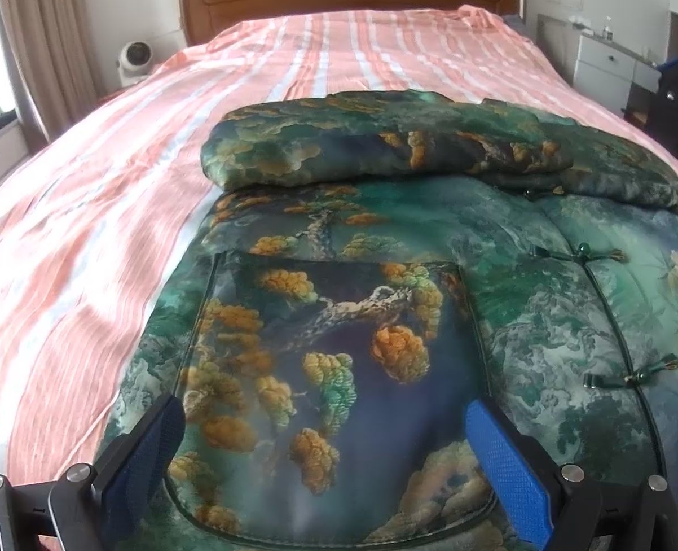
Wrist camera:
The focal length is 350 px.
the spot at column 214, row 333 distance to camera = 156 mm
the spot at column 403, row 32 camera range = 1264 mm
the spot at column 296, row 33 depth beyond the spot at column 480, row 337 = 1095 mm
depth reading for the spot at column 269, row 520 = 104 mm
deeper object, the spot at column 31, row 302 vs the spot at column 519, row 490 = the spot at column 31, row 302
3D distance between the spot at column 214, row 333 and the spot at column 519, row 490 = 141 mm
